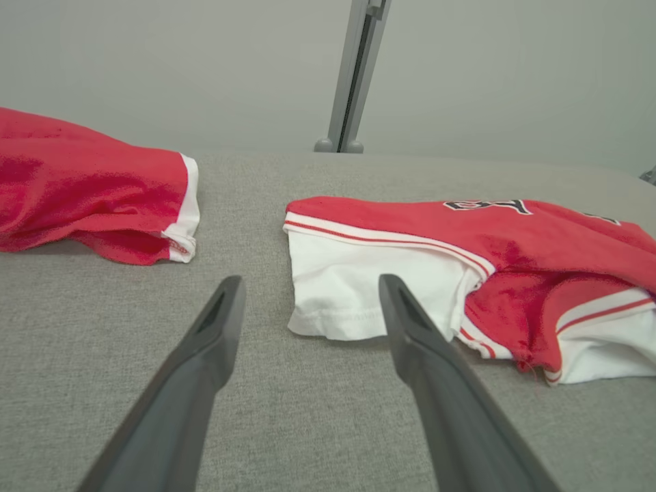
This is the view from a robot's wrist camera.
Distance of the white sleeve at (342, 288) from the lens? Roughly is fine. Seen from the camera, the white sleeve at (342, 288) lies at a depth of 8 in.
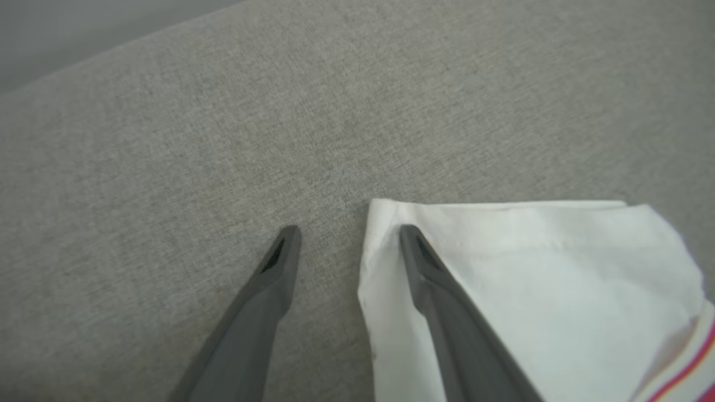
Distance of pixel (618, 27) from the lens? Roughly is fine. Seen from the camera, pixel (618, 27) lies at a depth of 6 in.
